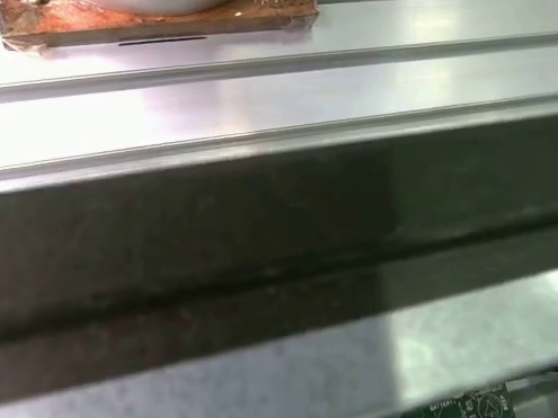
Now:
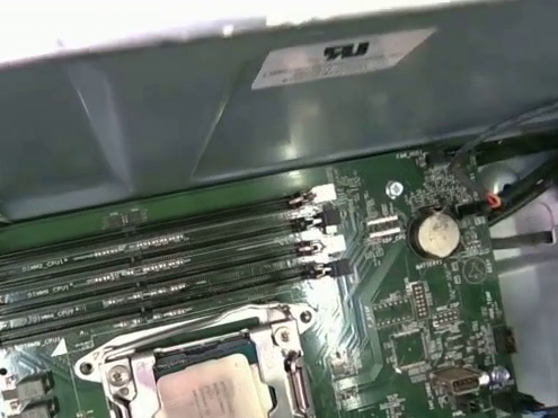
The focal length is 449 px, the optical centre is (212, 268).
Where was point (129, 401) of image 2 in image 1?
out of view
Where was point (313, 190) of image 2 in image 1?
hidden
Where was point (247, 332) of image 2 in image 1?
out of view
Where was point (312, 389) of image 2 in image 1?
out of view
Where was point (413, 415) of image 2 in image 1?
out of view
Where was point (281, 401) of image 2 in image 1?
out of view
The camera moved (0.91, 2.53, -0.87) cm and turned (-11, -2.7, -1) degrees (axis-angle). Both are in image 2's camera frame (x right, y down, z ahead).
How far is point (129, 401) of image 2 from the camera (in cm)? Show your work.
In image 1: out of view, so can't triangulate
Estimated depth: about 18.1 cm
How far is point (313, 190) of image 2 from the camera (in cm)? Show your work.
In image 1: hidden, so can't triangulate
Estimated depth: about 17.8 cm
